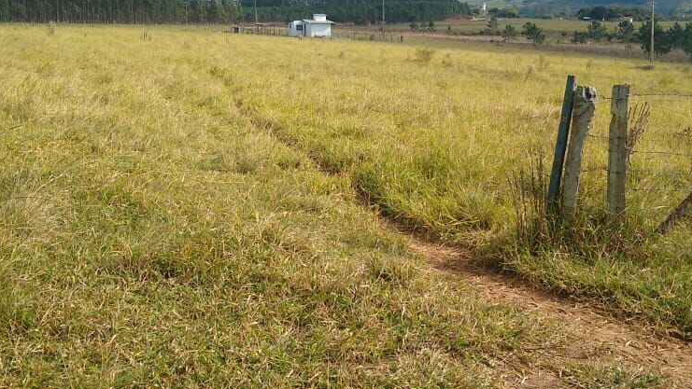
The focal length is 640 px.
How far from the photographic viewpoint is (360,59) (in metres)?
30.3

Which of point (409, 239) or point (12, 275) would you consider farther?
point (409, 239)

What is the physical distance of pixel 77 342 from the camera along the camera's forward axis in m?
3.93

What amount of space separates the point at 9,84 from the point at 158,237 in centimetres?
714

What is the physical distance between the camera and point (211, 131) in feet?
33.2

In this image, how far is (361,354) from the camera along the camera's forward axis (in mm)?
3985

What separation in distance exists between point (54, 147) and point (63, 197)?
1691mm

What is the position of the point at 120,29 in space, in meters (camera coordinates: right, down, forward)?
(-19.40, -14.42, 56.73)

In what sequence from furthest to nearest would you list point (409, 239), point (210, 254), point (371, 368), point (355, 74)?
point (355, 74)
point (409, 239)
point (210, 254)
point (371, 368)

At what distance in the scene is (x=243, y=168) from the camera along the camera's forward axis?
814 cm

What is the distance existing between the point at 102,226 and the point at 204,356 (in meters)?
2.23

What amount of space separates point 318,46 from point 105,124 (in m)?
35.9

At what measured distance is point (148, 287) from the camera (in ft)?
15.3

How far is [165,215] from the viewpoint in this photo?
5861 millimetres

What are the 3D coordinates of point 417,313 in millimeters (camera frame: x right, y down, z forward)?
(500, 809, 4453)

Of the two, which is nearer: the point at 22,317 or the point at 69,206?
the point at 22,317

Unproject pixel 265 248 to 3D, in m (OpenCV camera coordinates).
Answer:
(-0.62, 0.42, 5.21)

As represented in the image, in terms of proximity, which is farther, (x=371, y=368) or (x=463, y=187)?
(x=463, y=187)

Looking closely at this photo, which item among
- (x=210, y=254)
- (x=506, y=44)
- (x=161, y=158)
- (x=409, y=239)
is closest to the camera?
(x=210, y=254)

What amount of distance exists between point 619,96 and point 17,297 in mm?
4609

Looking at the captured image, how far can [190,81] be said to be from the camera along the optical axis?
16.1 m

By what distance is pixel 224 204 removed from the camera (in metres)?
6.28

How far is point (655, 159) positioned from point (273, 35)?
197 feet
